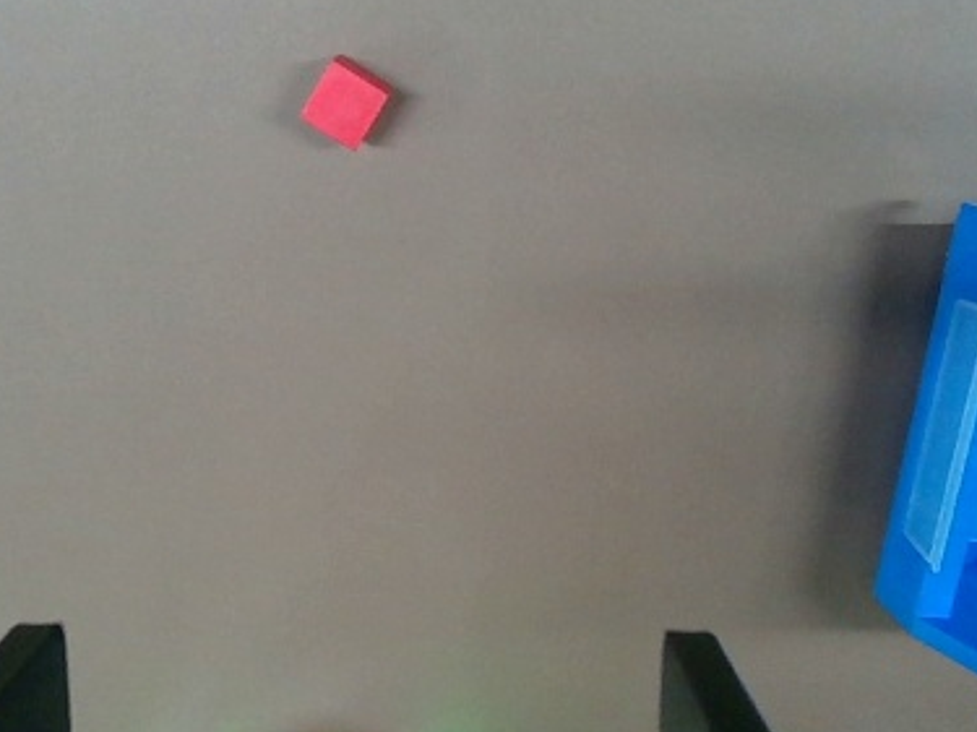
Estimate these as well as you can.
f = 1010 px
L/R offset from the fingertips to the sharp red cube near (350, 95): 0.031 metres left
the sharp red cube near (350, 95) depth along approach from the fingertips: 0.371 metres
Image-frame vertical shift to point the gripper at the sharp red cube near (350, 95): up
